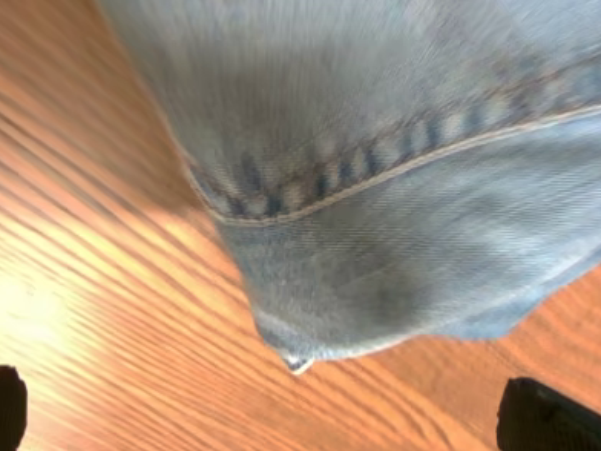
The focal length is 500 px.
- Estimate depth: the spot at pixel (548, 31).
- The spot at pixel (548, 31) sits about 16.8 cm away.
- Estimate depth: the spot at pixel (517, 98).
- The spot at pixel (517, 98) sits about 17.5 cm away.
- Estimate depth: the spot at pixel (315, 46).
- The spot at pixel (315, 46) sits about 15.6 cm away.
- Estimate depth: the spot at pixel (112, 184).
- The spot at pixel (112, 184) sits about 16.0 cm away.
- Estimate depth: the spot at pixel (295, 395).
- The spot at pixel (295, 395) sits about 21.7 cm away.
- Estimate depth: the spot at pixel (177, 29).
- The spot at pixel (177, 29) sits about 14.4 cm away.
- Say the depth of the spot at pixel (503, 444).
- Roughly 9.9 cm from the viewpoint.
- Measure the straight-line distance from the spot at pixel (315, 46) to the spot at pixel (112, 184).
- My estimate is 7.9 cm.
